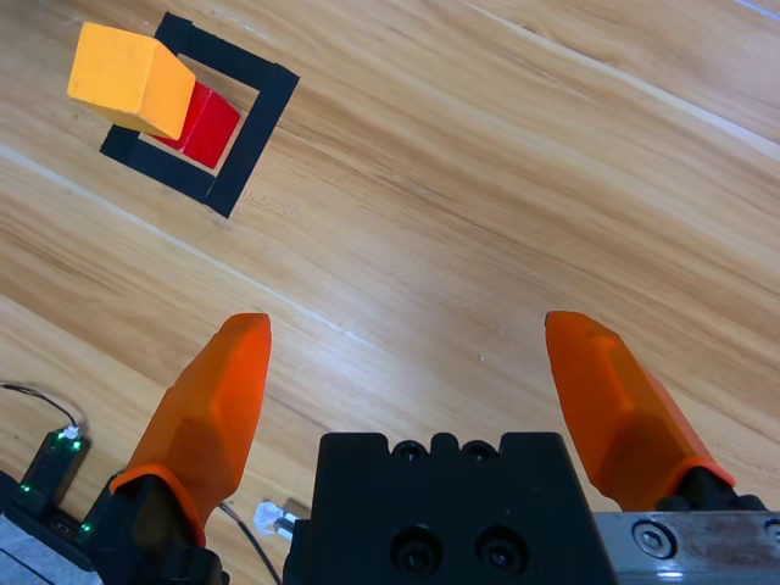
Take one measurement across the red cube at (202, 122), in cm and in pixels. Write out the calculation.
Actual span ≈ 4.0 cm
Opposite edges: (183, 153), (219, 95)
Span in pixels = √((219 - 183)² + (153 - 95)²) = 68 px
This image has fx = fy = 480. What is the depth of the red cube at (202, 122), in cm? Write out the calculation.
Depth = focal length · actual span / span in pixels = 480 · 4.0 / 68 = 28.2 cm
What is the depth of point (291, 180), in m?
0.307
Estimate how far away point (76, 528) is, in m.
0.316
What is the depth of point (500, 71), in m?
0.294
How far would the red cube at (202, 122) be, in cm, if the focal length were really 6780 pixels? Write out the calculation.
Depth = focal length · actual span / span in pixels = 6780 · 4.0 / 68 = 398.8 cm
